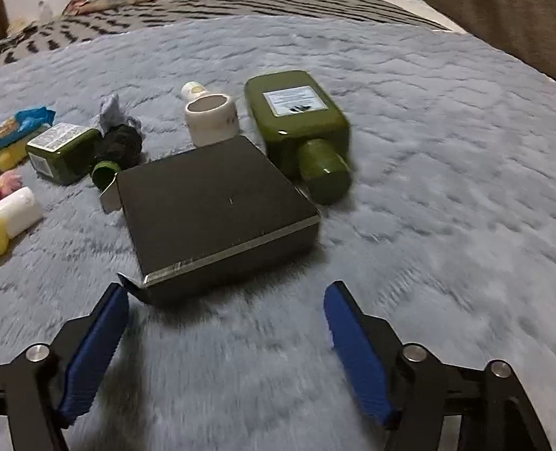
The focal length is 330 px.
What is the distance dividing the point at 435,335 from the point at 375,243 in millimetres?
52

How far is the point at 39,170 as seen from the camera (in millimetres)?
192

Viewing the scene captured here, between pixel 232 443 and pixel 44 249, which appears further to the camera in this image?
pixel 44 249

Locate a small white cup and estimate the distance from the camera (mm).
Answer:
(211,117), 195 mm

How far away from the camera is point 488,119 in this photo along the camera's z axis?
274 millimetres

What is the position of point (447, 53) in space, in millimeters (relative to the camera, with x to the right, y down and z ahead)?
(298, -275, 444)

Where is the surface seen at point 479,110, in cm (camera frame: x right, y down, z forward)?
(22.1, -11.5, 28.7)

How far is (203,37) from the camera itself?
438 millimetres

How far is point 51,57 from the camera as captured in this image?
0.475 m

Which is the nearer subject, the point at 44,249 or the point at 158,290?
the point at 158,290

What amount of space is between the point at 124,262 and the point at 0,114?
0.369 m

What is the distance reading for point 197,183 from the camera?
0.140 metres

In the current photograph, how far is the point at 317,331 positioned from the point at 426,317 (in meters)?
0.048

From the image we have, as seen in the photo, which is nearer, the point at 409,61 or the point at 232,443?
the point at 232,443

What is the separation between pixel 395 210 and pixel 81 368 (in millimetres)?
157

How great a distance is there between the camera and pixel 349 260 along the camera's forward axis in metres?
0.145

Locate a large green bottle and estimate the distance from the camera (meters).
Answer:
[299, 121], 0.169 meters

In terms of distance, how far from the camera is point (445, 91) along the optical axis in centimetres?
31.8

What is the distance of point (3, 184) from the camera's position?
163 mm

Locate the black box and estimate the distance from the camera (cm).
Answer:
[217, 206], 13.1 cm
